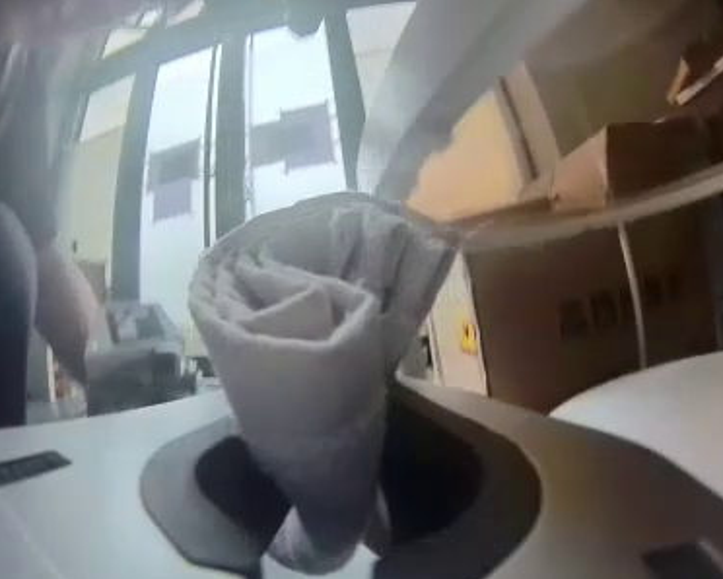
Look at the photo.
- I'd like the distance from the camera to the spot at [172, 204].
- 66.6 in
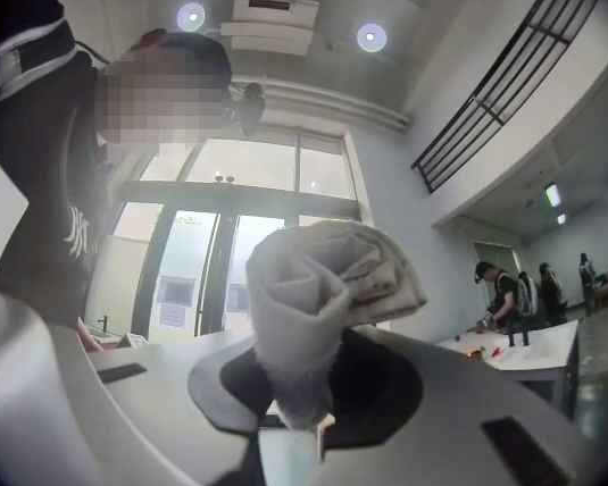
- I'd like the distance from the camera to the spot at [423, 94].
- 90.3 in
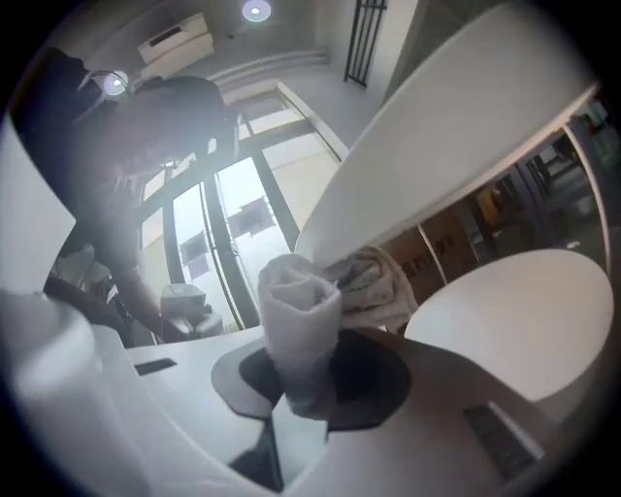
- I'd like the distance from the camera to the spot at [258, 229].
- 66.4 in
